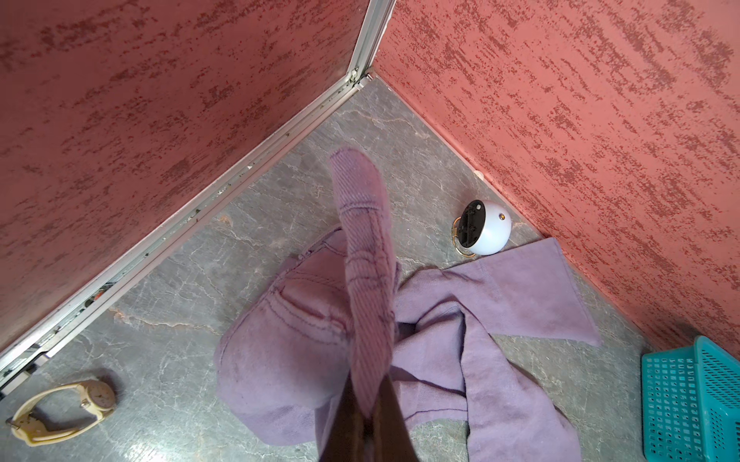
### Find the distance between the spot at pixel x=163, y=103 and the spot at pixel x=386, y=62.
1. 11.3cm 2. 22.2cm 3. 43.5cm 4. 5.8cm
3

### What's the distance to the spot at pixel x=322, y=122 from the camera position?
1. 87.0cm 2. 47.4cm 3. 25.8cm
2

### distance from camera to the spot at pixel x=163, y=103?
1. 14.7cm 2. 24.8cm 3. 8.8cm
2

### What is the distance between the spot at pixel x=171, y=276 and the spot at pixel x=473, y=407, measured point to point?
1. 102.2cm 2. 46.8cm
2

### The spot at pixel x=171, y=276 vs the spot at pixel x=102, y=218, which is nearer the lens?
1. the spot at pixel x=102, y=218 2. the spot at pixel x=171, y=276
1

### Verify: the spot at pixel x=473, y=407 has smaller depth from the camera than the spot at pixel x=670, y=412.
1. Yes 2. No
1

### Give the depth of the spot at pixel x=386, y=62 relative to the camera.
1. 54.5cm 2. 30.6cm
1

